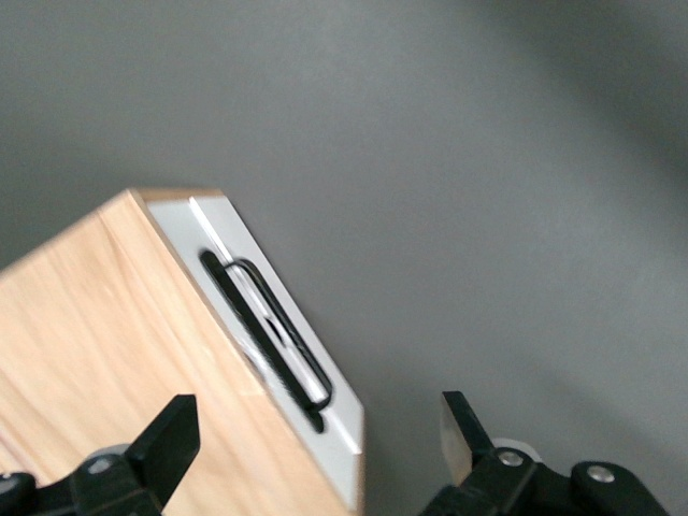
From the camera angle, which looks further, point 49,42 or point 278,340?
point 49,42

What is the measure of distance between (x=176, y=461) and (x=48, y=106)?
56.6cm

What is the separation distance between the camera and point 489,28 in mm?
477

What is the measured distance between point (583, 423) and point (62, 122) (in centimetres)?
78.1

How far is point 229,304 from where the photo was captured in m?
0.372

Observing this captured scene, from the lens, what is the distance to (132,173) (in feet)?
1.733

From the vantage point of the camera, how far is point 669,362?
53.2cm

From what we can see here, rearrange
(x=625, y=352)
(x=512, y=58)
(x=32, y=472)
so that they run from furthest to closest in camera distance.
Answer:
(x=625, y=352), (x=512, y=58), (x=32, y=472)

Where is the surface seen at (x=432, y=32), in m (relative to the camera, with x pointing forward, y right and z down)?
(0.481, 0.099, -0.267)

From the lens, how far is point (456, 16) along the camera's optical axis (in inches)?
18.77

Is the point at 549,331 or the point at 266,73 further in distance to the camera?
the point at 549,331

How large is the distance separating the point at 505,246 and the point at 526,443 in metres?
0.272

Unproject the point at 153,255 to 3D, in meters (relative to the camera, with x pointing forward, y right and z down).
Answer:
(0.326, -0.152, -0.006)

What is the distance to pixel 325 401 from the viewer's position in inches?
15.86

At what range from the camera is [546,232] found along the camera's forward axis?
1.681ft

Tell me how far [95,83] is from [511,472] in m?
0.606

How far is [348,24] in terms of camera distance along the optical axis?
484 mm

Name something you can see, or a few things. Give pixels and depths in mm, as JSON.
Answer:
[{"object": "handle", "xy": [269, 329], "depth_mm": 412}]
